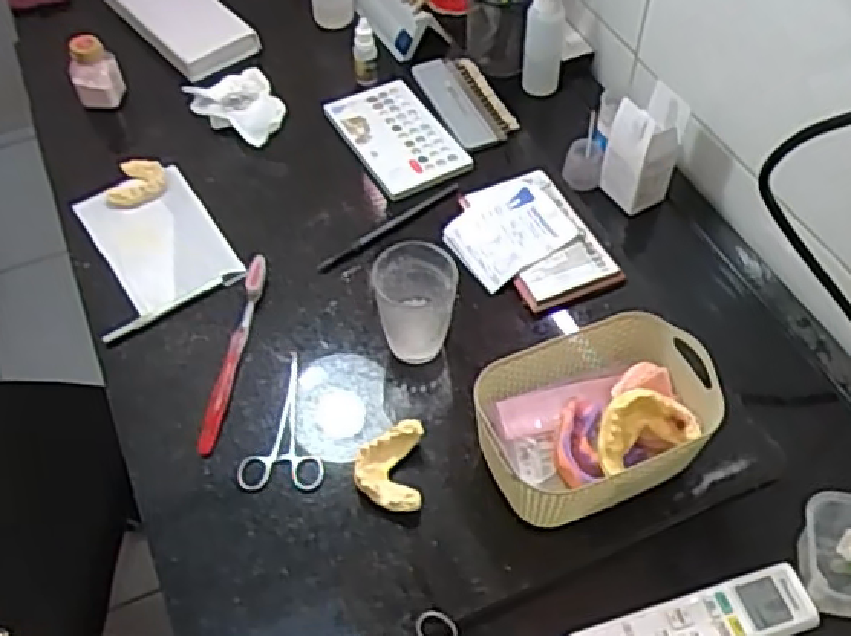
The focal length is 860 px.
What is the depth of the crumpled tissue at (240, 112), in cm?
91.5
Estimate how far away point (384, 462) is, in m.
0.642
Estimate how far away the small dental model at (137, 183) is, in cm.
85.1
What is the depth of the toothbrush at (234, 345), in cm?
72.8
